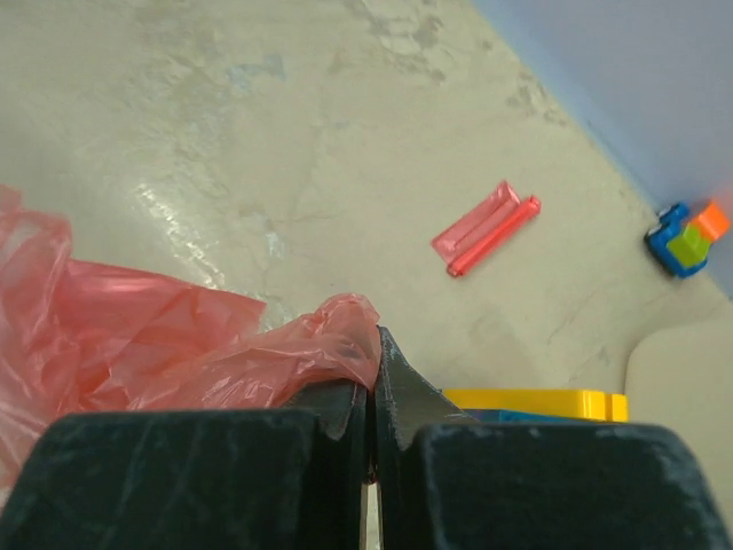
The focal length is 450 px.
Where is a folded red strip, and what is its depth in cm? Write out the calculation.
Location: (488, 228)
Edges: (472, 210), (499, 243)
Apparent size = sqrt((499 - 472)^2 + (243 - 210)^2) = 43 px
True size ≈ 4.2 cm
Distance from the camera = focal length * true size / apparent size = 450 * 4.2 / 43 = 44.0 cm
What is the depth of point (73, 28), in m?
0.376
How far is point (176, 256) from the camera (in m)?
0.352
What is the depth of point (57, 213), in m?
0.334
